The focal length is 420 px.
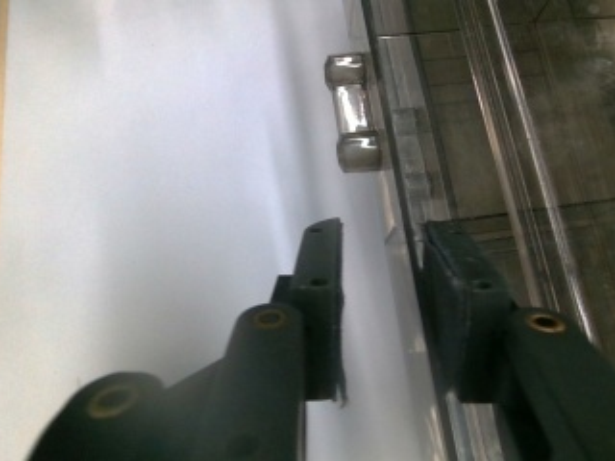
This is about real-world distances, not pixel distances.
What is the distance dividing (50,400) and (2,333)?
37 mm

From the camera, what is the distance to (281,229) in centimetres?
19.9

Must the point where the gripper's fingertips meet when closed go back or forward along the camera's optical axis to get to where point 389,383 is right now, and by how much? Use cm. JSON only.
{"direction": "forward", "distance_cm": 6.7}

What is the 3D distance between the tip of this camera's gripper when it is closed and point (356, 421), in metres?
0.099

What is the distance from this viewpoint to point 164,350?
0.188 m

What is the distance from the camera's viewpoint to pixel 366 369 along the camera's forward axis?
18.1 cm

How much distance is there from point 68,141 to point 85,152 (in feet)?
0.037

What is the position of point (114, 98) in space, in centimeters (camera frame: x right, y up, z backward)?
(-9.7, 6.7, -22.1)

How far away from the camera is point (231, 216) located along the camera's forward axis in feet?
0.662

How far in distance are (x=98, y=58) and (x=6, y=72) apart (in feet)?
0.150

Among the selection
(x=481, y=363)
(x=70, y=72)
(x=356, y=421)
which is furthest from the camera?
(x=70, y=72)

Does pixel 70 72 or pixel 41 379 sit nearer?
pixel 41 379

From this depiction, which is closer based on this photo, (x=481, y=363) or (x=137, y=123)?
(x=481, y=363)

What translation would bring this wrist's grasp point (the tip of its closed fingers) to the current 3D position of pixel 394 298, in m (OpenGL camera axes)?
(0.021, -0.025, -0.076)

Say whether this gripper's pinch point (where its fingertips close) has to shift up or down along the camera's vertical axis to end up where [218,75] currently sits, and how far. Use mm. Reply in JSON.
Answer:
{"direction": "up", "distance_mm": 87}

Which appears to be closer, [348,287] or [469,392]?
[469,392]

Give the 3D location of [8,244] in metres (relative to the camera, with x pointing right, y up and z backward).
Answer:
(-0.136, -0.007, -0.204)

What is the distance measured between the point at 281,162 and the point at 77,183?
0.320ft

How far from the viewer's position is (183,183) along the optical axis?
207 millimetres

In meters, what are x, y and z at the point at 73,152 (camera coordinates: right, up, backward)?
(-0.113, 0.038, -0.214)

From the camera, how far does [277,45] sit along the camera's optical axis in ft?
0.738

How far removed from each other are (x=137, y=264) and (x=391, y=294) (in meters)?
0.117

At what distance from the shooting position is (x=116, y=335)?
0.625ft

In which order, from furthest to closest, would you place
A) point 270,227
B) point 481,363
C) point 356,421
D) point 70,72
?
point 70,72
point 270,227
point 356,421
point 481,363

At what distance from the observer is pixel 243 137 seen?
212 mm

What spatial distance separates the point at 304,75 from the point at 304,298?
0.555ft

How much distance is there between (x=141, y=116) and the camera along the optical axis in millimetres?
218
